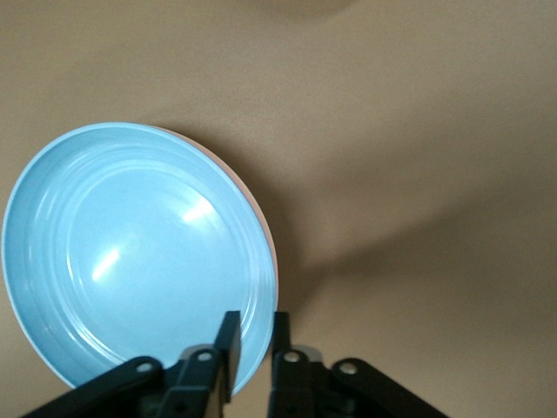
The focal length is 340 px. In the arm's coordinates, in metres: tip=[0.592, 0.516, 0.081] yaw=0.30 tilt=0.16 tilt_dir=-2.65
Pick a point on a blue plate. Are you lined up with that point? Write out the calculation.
Blue plate: pixel (136, 239)
Going straight down, the gripper lands at: (274, 296)
Offset right in the picture: about -0.104 m
Offset up in the picture: about 0.029 m
Picture right, in the arm's axes = (cos(yaw), sin(yaw)) = (cos(0.30), sin(0.30)) = (0.955, 0.296)
Picture up, in the arm's axes = (-sin(yaw), cos(yaw)) = (-0.296, 0.955)
Move = offset right * picture right + offset up * picture up = -0.104 * (0.955, 0.296) + 0.029 * (-0.296, 0.955) = (-0.108, -0.003) m
Target = tip + move = (0.592, 0.516) + (-0.108, -0.003) = (0.484, 0.513) m
Length of the move = sqrt((-0.108)^2 + (-0.003)^2) = 0.108 m
Lined up (within 0.02 m)? 0.108 >= 0.02, so no
